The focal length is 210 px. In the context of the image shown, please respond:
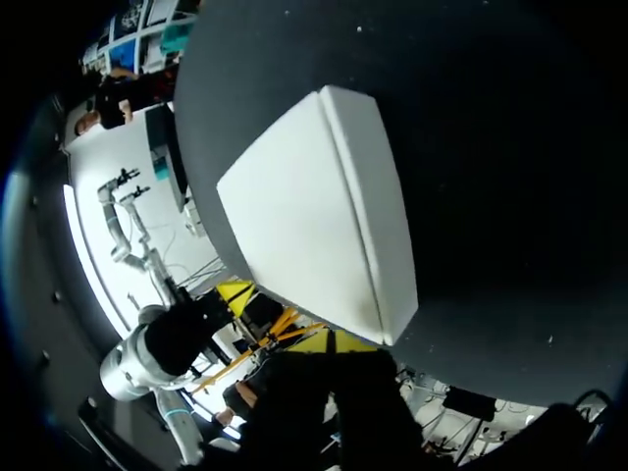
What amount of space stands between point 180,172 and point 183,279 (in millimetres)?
2245

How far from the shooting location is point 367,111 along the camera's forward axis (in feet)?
0.272

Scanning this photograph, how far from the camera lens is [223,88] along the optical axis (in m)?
0.186

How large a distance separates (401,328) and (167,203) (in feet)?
10.932

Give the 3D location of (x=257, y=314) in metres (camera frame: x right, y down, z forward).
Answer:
(-0.960, 0.858, 2.607)

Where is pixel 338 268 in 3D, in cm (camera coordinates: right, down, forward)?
(0.6, 1.0, 11.8)

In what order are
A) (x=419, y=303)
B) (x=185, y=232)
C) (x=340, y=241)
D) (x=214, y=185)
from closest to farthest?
(x=340, y=241)
(x=419, y=303)
(x=214, y=185)
(x=185, y=232)

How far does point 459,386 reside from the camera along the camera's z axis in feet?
0.463

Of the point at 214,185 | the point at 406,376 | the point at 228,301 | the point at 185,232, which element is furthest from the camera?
the point at 185,232

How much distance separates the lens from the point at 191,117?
328 millimetres

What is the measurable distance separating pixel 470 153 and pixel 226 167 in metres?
0.322

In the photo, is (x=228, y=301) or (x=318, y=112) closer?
(x=318, y=112)

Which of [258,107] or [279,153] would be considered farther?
[258,107]

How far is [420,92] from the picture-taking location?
71 mm

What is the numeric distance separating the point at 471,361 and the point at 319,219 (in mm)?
164

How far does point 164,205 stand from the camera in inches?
89.00

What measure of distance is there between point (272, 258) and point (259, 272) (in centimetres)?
6.2

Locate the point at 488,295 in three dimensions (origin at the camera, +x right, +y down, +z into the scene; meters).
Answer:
(0.096, 0.027, 0.094)

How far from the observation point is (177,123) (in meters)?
0.488

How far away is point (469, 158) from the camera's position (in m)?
0.073

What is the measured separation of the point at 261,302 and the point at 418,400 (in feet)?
7.601

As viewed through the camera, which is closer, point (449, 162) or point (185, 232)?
point (449, 162)

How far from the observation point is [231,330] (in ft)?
9.610
